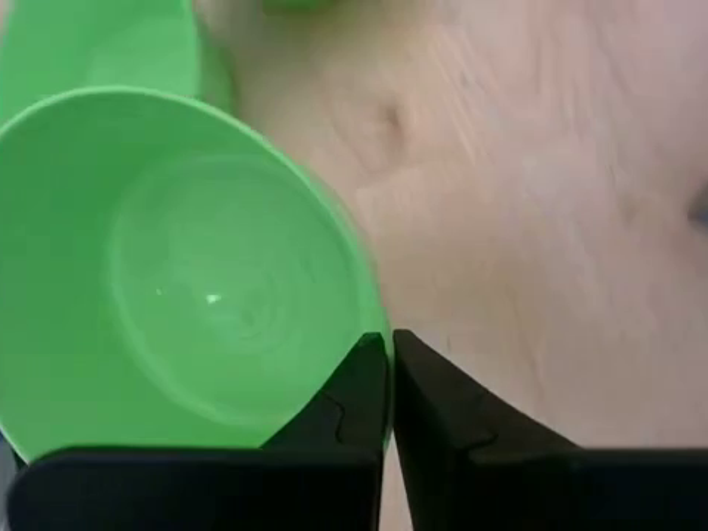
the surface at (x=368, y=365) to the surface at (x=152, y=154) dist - 0.087 m
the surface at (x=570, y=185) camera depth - 0.172 m
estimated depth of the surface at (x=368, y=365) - 0.086 m
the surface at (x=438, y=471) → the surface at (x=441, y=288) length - 0.123 m
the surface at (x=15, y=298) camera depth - 0.131 m
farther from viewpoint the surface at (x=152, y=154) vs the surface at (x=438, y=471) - the surface at (x=152, y=154)
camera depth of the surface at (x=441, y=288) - 0.188 m
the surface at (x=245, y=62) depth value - 0.221 m
